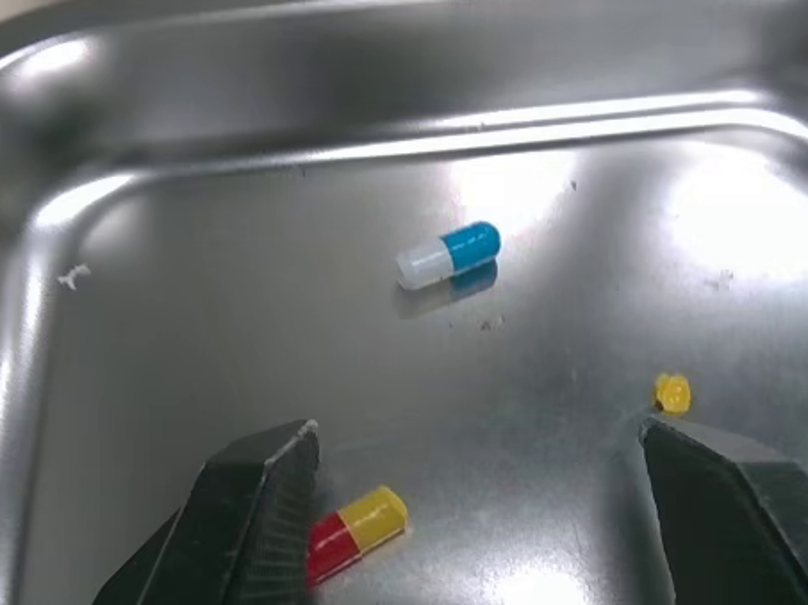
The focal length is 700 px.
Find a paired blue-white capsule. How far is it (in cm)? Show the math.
Location: (468, 247)
Edge pixels: (398, 275), (498, 237)
Span in the image = √((498 − 398)² + (275 − 237)²) = 107 px
True span ≈ 1.9 cm
Depth = focal length × true span ÷ span in the image = 700 × 1.9 ÷ 107 = 12.4 cm
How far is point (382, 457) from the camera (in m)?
0.110
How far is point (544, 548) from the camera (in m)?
0.102
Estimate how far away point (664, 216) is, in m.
0.130
